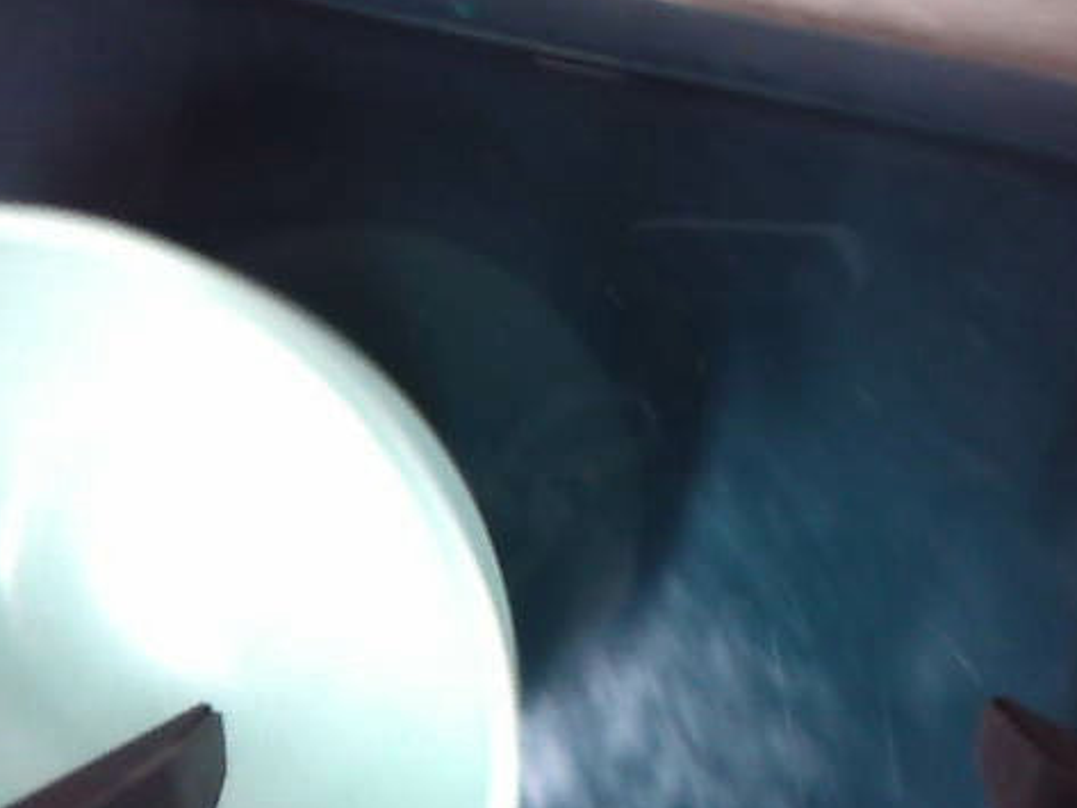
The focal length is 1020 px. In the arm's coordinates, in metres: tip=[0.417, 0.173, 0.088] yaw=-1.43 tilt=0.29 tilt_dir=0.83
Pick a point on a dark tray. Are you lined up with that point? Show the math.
Dark tray: at (848, 372)
Where the gripper would land: (661, 622)
Gap right in the picture ≈ 0.028 m
Gap up in the picture ≈ 0.042 m
Picture right, in the arm's axes = (cos(yaw), sin(yaw)) = (cos(-1.43), sin(-1.43)) = (0.140, -0.990)
Picture up, in the arm's axes = (-sin(yaw), cos(yaw)) = (0.990, 0.140)
Move = gap right * picture right + gap up * picture up = 0.028 * (0.140, -0.990) + 0.042 * (0.990, 0.140) = (0.045, -0.022) m
Goal = tip + move = (0.417, 0.173) + (0.045, -0.022) = (0.462, 0.151) m
Length of the move = sqrt(0.045^2 + (-0.022)^2) = 0.050 m
Lined up (within 0.02 m)? 0.050 >= 0.02, so no
